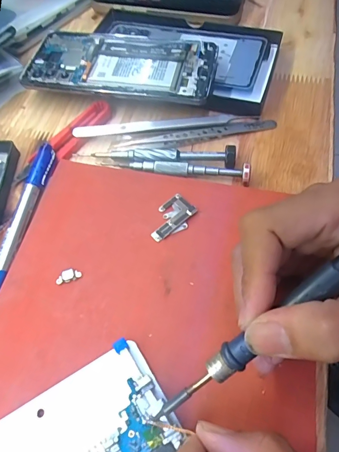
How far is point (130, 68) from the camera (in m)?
0.293
